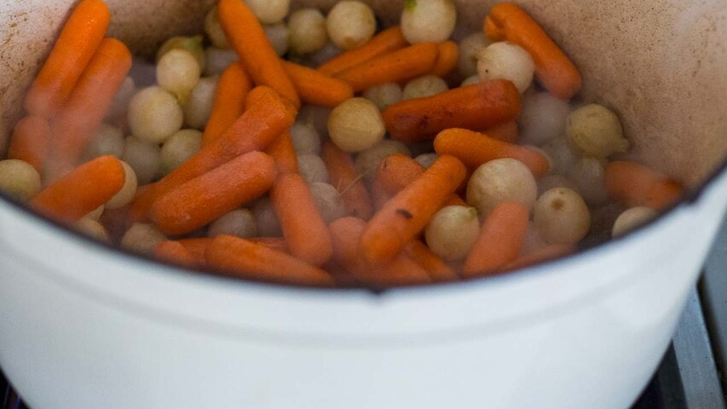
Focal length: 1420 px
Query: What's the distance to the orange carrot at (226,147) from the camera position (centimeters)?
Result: That's 44.6 centimeters.
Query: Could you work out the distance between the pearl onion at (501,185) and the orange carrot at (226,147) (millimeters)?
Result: Roughly 86 millimeters in a straight line.
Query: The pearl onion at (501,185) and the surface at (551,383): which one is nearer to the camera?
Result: The surface at (551,383) is closer to the camera.
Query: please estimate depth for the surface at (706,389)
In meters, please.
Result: I'd say 0.432 meters.
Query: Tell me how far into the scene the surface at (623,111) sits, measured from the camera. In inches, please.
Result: Around 18.3 inches.
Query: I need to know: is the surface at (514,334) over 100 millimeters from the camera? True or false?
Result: true
